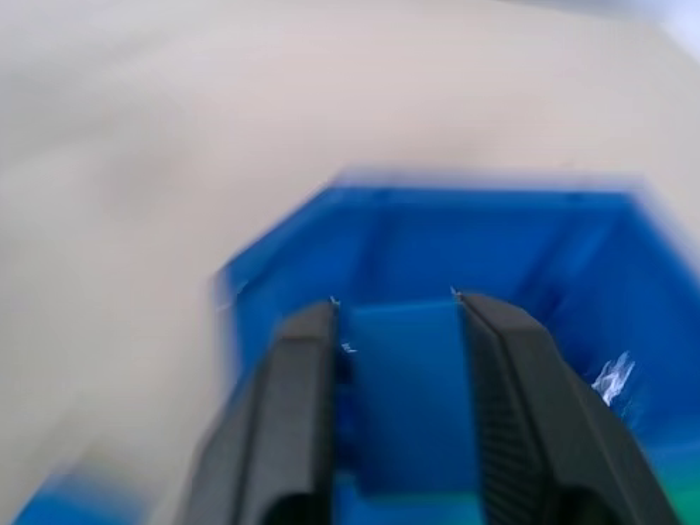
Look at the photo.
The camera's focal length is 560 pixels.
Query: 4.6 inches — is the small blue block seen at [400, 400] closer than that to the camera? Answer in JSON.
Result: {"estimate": true}
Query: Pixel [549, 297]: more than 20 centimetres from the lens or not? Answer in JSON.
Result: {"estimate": true}
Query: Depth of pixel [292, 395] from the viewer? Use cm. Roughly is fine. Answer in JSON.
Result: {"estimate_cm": 7}
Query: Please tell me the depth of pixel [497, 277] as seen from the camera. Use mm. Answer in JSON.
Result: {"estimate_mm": 230}
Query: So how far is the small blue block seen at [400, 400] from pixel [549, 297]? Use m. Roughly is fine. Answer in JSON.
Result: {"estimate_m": 0.18}
